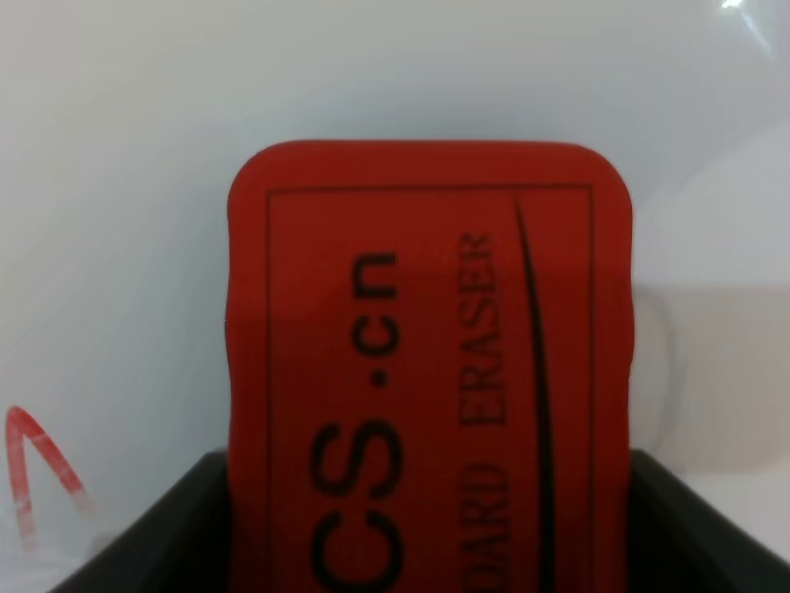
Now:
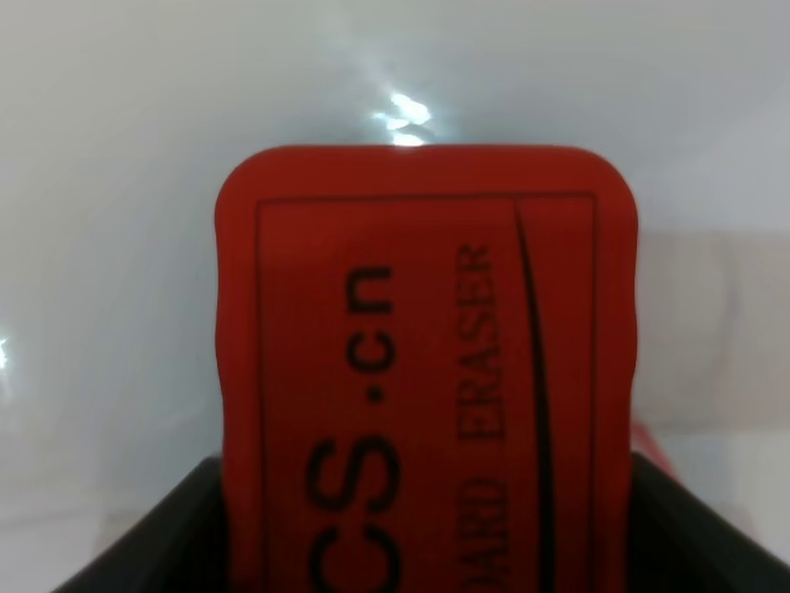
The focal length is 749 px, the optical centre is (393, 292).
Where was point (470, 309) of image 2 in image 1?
moved
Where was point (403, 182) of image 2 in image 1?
moved
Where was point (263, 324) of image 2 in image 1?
moved
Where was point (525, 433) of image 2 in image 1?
moved
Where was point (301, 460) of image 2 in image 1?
moved
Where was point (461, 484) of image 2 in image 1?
moved
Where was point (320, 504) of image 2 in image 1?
moved
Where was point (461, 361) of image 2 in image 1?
moved
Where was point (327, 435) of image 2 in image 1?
moved
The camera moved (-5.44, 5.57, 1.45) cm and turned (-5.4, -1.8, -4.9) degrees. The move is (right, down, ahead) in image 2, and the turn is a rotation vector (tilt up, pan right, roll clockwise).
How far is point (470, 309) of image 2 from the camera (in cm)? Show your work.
In image 1: it moved, so can't triangulate
Estimated depth: about 8.8 cm
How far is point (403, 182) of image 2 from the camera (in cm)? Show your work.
In image 1: it moved, so can't triangulate
Estimated depth: about 8.7 cm
